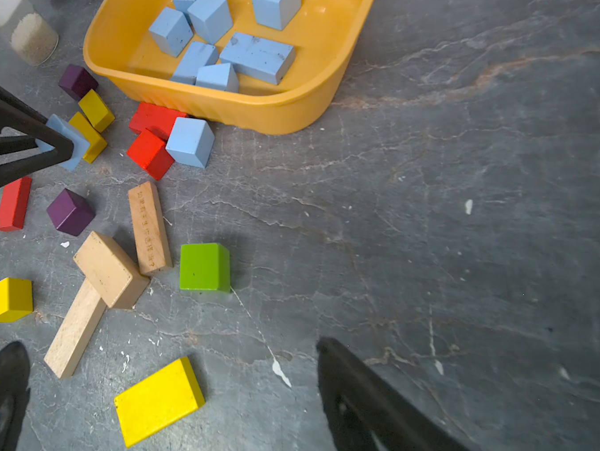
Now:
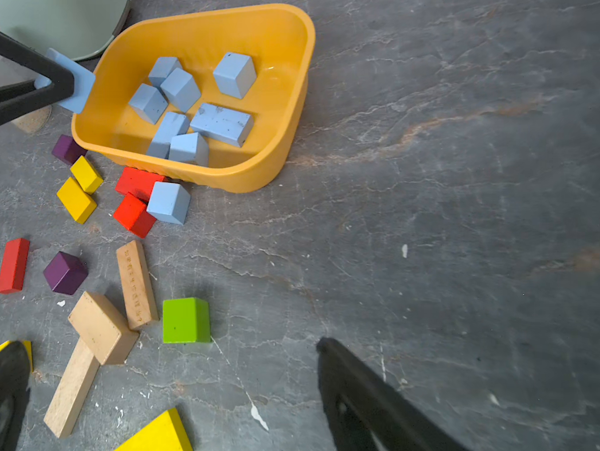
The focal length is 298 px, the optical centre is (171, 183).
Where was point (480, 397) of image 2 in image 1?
[547, 370]
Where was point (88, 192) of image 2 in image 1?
[97, 129]
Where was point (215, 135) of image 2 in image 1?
[248, 69]
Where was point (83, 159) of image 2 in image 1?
[93, 93]
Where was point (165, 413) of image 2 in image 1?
[177, 362]
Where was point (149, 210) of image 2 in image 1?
[168, 148]
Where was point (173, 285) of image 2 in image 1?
[190, 231]
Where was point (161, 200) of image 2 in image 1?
[184, 137]
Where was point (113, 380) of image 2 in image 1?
[119, 324]
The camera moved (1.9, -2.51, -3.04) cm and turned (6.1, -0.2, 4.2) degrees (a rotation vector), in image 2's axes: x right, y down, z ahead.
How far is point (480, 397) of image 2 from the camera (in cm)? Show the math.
In image 1: (547, 370)
Lens distortion: small, but non-square pixels can throw off triangulation
Estimated depth: about 16.8 cm
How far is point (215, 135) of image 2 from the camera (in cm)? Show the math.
In image 1: (248, 69)
Lens distortion: small, but non-square pixels can throw off triangulation
Estimated depth: about 30.5 cm
